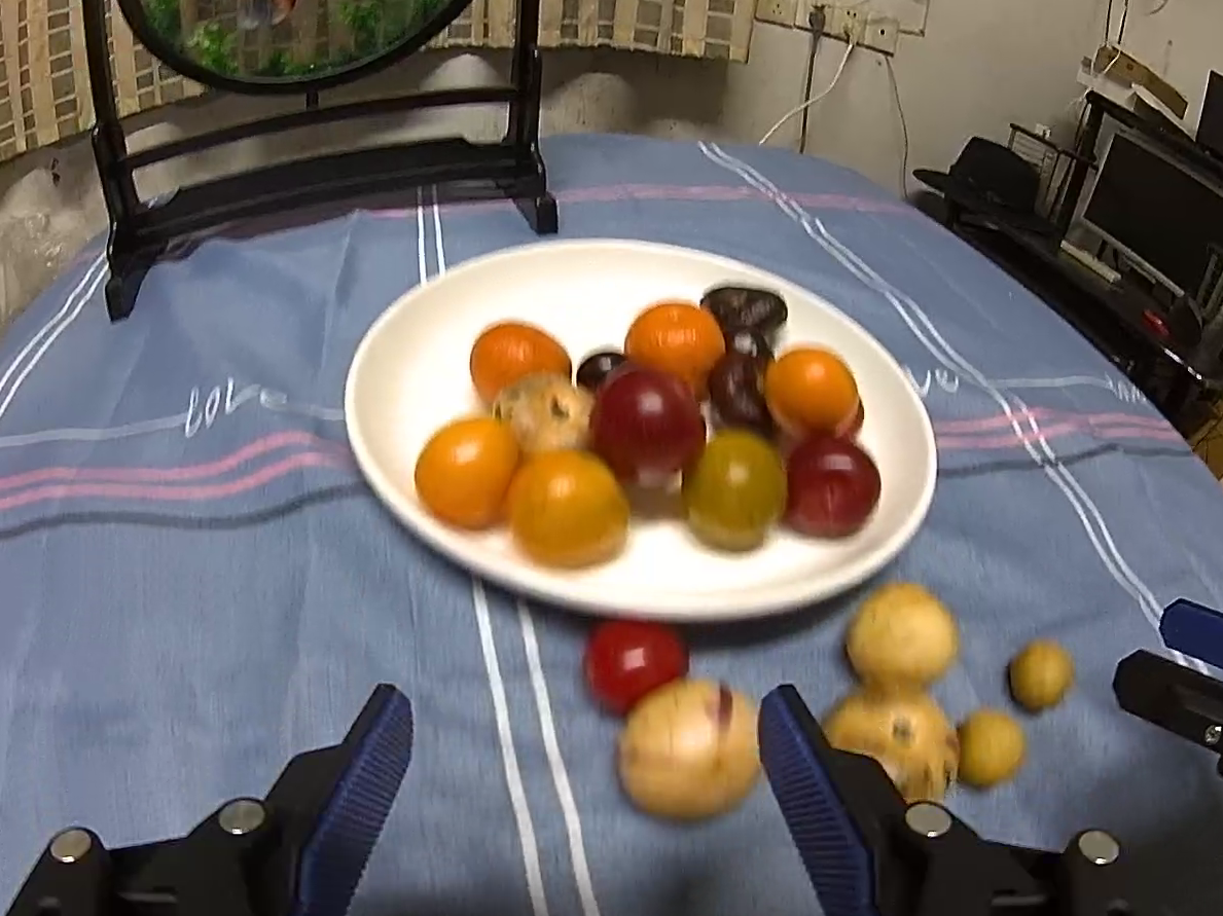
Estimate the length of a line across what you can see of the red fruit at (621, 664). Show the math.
Real span ≈ 2.9 cm
Opposite edges: (589, 686), (671, 630)
Span in pixels = √((671 - 589)² + (686 - 630)²) = 99 px
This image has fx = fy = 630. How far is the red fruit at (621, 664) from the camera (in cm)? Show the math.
Depth = focal length × real span / span in pixels = 630 × 2.9 / 99 = 18.5 cm
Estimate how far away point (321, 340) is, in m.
0.32
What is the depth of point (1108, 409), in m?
0.33
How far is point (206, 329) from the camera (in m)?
0.32
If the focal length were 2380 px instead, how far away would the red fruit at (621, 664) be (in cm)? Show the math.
Depth = focal length × real span / span in pixels = 2380 × 2.9 / 99 = 69.7 cm
